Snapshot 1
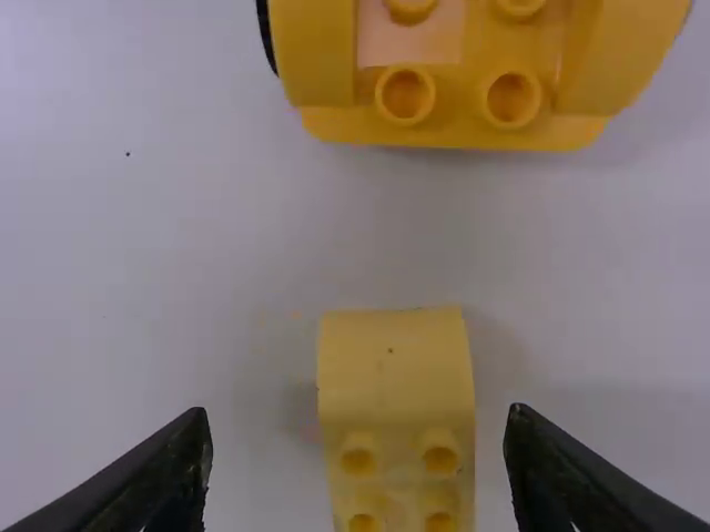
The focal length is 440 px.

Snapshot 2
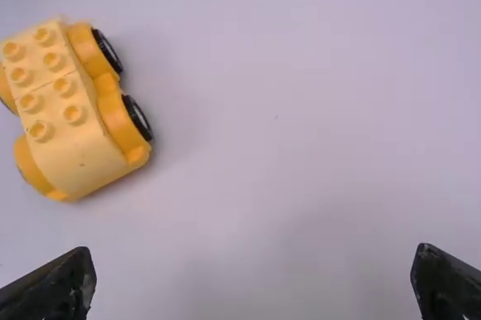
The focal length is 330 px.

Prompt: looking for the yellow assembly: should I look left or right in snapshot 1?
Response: Right

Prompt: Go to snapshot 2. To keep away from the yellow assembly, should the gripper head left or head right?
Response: Right

